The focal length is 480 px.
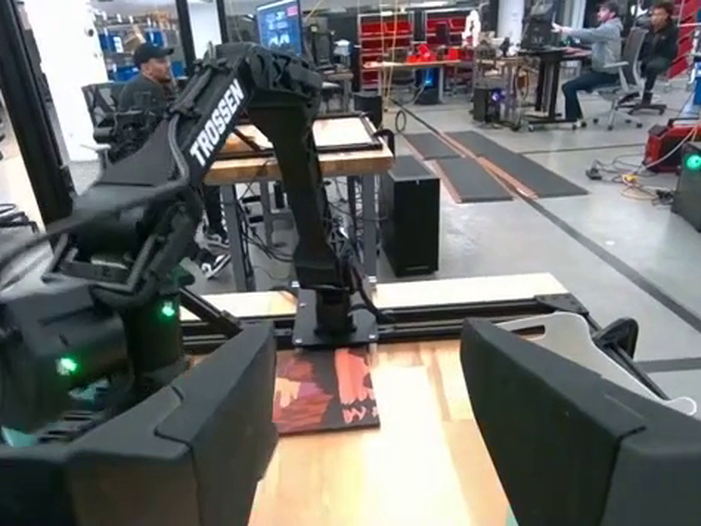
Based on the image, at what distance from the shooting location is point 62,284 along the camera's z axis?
27.3 centimetres

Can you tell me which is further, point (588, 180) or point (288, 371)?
point (588, 180)

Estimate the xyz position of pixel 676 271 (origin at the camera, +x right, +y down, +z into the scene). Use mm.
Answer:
(1796, 44, 2685)

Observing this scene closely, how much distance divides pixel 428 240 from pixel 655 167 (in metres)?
2.777

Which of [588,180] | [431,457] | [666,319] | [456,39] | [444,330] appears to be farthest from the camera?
[456,39]

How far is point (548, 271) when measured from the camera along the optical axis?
2.708 meters

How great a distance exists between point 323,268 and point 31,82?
1.398ft

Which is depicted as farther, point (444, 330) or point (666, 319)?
point (666, 319)

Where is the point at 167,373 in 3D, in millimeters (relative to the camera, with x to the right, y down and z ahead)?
(-131, 78, 335)

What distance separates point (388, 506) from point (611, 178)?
4.400 m

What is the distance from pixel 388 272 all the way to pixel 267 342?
2629 millimetres

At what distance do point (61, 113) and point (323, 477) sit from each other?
16.934 ft

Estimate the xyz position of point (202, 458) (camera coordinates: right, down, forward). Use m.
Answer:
(-0.019, 0.025, 0.060)

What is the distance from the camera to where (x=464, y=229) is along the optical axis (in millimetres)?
3262

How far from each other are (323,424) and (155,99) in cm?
183.0

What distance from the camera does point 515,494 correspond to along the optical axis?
8.5 centimetres

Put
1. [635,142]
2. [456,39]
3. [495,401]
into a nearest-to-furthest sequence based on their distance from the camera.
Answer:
[495,401]
[635,142]
[456,39]

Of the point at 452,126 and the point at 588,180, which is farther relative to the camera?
the point at 452,126

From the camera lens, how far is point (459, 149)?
201.31 inches

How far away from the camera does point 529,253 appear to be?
9.604 feet

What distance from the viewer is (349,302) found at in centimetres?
70.3

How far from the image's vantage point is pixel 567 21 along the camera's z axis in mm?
5387

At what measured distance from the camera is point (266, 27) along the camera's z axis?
123.17 inches
